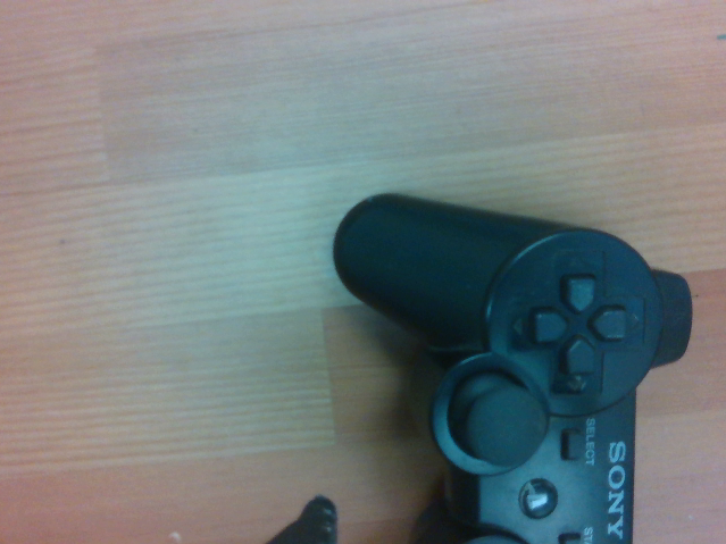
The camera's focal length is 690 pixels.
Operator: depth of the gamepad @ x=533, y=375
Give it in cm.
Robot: 13.9 cm
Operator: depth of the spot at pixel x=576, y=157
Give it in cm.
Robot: 18.3 cm
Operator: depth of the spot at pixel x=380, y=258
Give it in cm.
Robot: 16.5 cm
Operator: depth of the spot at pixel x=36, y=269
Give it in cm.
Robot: 18.5 cm
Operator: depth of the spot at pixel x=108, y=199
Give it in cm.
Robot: 18.3 cm
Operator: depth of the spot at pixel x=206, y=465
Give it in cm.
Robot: 19.1 cm
